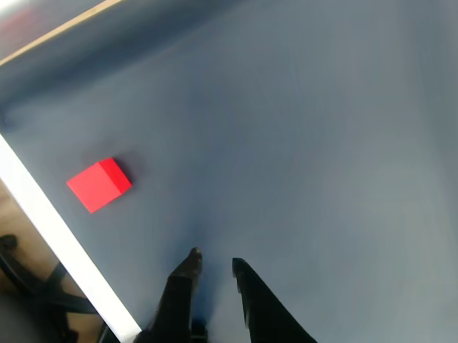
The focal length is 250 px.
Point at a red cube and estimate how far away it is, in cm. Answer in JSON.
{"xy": [99, 185], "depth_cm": 16.7}
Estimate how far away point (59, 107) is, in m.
0.170
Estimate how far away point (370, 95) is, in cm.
18.1
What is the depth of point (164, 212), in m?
0.192
